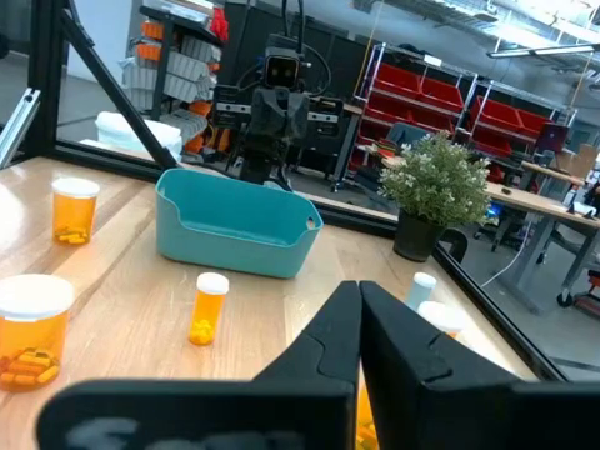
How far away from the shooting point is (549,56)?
15.471 ft

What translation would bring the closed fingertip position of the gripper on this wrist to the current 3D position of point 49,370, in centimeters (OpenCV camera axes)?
(-18.5, 8.0, 17.2)

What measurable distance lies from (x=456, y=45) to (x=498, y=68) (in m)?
0.591

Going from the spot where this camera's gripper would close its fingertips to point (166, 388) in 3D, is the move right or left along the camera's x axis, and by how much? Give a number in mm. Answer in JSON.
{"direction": "left", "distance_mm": 27}

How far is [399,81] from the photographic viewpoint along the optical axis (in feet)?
13.713

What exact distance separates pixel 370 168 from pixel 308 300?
3312 mm

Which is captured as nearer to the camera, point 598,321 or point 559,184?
point 598,321

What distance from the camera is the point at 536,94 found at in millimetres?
4884

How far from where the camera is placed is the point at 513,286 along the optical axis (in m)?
3.067

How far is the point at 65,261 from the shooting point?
1.395 ft

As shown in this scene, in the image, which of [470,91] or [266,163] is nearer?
[266,163]

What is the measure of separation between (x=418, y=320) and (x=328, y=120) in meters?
0.538

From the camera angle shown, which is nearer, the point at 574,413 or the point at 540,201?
the point at 574,413

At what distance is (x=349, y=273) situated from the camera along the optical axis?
1.940 ft

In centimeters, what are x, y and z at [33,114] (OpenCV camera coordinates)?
(-41.7, -17.3, 65.0)

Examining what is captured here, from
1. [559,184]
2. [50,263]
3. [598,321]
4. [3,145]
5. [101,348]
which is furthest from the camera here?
[559,184]

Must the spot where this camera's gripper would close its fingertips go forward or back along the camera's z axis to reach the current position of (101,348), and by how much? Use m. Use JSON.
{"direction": "forward", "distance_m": 0.218}

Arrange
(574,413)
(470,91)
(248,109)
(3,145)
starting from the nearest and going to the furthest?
(574,413) < (248,109) < (3,145) < (470,91)

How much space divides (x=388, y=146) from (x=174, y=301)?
325.5cm

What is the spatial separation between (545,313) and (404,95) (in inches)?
98.15

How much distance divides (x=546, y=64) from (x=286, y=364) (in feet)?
19.367

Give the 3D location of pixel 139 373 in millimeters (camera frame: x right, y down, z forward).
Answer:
(-122, 113, 313)

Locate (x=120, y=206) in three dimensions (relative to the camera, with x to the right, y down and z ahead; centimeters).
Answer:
(-25.5, -2.6, 58.9)

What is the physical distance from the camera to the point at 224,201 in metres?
0.585

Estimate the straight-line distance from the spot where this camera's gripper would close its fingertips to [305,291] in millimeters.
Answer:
400

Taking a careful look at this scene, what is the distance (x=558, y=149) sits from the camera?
12.859 feet

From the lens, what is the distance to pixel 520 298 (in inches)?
115.41
